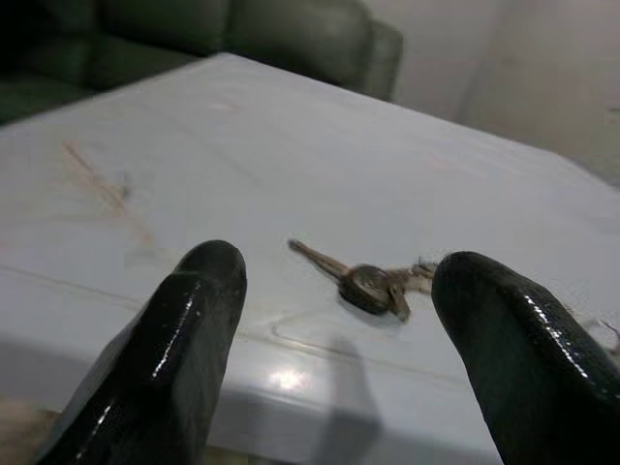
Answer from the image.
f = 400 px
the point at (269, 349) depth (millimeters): 176
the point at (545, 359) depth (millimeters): 62
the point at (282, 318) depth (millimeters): 194
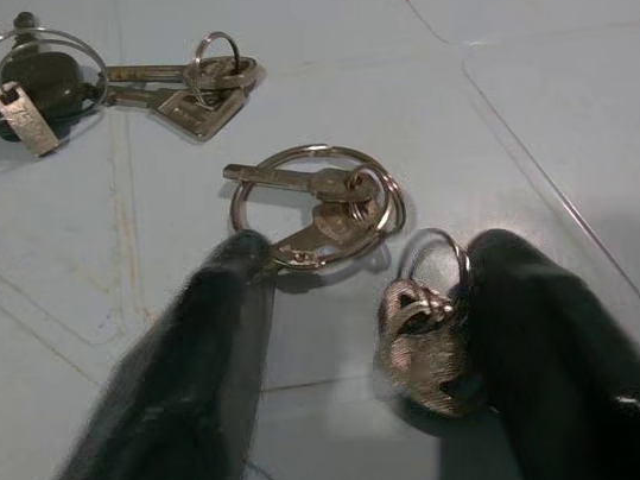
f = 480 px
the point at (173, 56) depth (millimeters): 159
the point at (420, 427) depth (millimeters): 90
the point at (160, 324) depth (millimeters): 75
